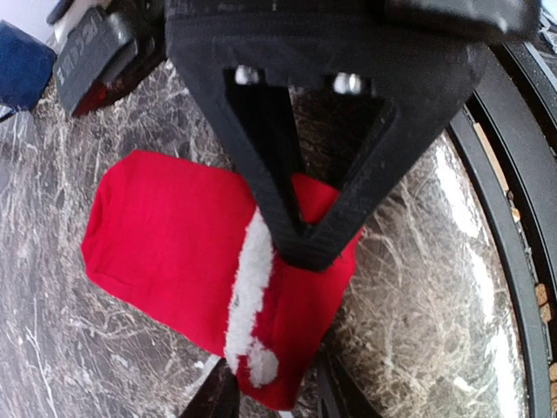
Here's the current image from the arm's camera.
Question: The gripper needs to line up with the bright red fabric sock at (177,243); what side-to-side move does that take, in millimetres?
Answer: From here, 46 mm left.

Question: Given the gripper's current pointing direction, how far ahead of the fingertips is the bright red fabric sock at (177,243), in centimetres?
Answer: About 5.5 cm.

